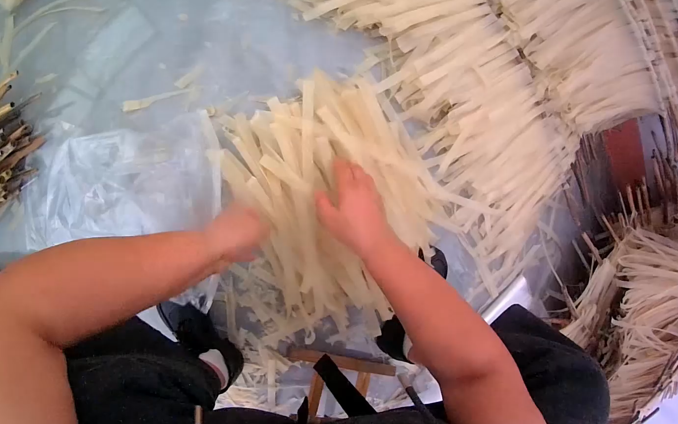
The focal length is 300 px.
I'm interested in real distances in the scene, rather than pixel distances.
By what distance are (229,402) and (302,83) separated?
675 mm

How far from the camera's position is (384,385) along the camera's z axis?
2.192 ft

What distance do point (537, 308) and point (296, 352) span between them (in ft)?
2.342

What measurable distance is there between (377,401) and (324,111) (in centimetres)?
70.1

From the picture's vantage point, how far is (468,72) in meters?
0.502

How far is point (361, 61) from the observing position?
0.510 metres

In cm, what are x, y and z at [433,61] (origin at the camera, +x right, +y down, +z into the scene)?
(18.0, -27.8, 49.0)

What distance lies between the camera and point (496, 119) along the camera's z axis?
0.534 meters

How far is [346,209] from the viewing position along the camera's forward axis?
15.33 inches

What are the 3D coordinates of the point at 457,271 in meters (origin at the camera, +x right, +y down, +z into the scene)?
(0.276, 0.130, 0.651)

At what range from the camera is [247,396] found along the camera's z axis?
56.6 cm

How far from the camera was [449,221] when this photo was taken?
0.600 m

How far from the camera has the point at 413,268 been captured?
32.9 cm

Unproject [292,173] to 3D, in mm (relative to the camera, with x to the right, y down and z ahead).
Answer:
(-70, -60, 454)

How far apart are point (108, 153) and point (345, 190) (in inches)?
14.32

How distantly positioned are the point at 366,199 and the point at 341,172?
69 mm

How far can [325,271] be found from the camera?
1.628 feet

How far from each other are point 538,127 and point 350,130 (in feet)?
1.477
